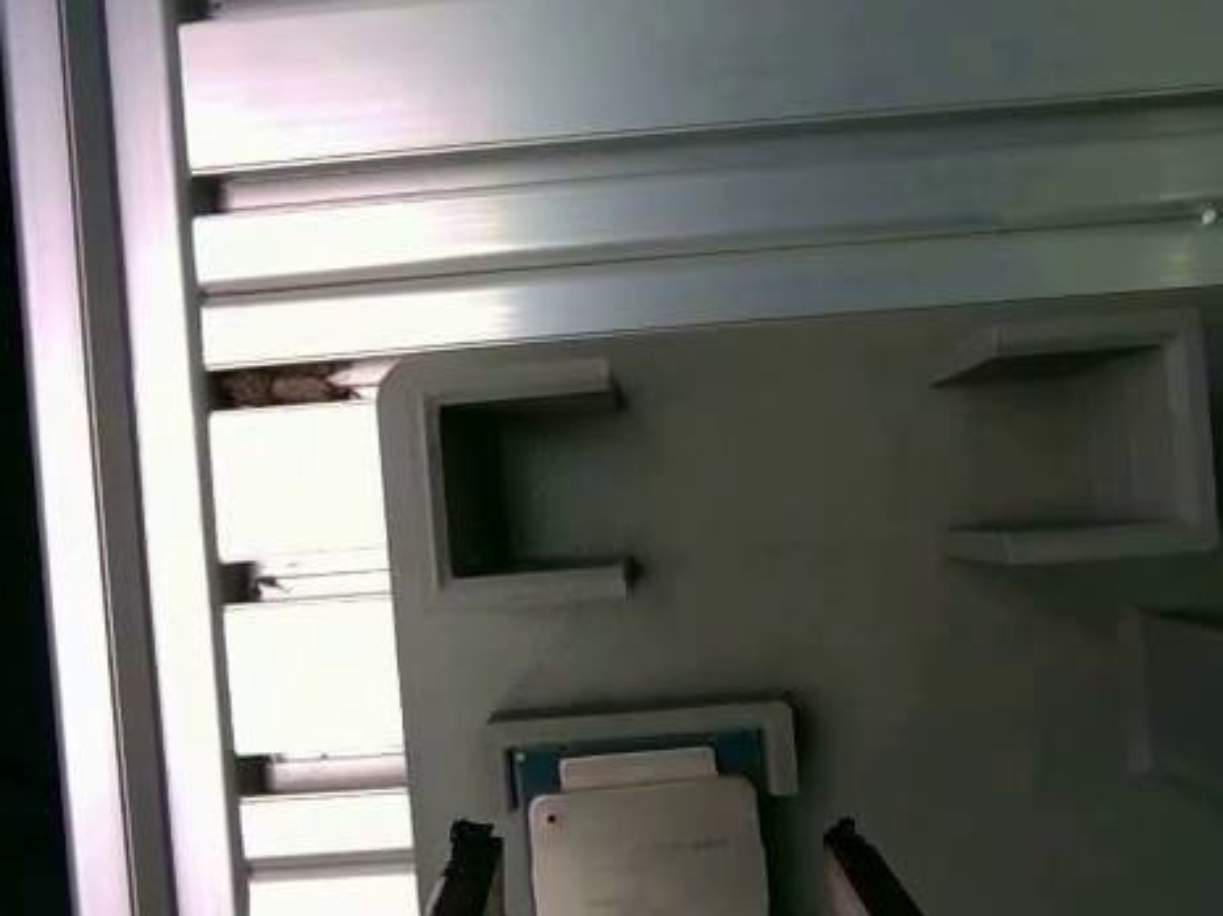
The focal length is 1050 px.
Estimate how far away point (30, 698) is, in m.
1.072
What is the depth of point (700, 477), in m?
0.203
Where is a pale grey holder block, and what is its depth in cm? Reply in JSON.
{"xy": [1082, 417], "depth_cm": 19.3}
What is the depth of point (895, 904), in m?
0.123
